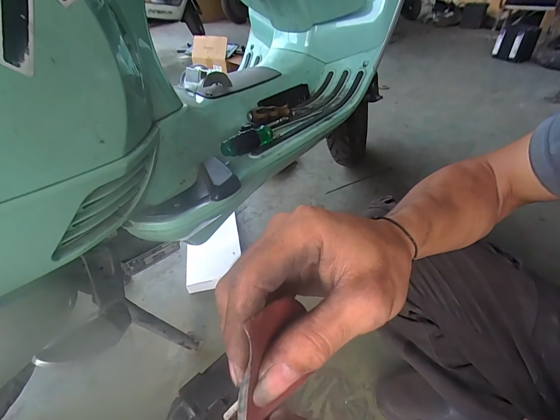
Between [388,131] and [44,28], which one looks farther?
[388,131]

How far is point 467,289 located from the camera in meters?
0.343

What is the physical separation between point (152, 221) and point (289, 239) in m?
0.263

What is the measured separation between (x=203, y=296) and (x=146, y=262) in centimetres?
28.5

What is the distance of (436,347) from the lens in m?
0.380

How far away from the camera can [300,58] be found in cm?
74.1

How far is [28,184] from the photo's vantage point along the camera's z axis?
0.240m

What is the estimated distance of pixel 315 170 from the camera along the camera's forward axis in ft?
3.870

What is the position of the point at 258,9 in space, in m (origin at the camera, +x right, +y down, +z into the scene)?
(-0.057, -0.520, 0.794)

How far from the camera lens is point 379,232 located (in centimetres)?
17.6

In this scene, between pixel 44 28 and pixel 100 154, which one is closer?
pixel 44 28

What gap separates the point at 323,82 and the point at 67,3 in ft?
2.056

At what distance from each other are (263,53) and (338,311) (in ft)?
3.065

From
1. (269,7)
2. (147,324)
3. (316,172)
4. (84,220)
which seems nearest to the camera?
(84,220)

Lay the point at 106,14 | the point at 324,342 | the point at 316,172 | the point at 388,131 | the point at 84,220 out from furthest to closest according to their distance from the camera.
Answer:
1. the point at 388,131
2. the point at 316,172
3. the point at 106,14
4. the point at 84,220
5. the point at 324,342

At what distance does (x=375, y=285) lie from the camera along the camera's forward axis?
14.8 centimetres

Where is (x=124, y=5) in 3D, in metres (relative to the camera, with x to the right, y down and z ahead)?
(-0.167, -0.220, 0.329)

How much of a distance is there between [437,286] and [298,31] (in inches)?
25.79

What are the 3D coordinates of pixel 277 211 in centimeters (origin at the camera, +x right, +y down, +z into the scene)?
(-0.8, 0.4, 101.4)

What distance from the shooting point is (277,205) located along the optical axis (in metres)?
1.024

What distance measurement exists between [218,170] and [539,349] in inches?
17.69

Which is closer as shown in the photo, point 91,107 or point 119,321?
point 91,107

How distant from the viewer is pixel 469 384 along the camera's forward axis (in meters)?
0.444
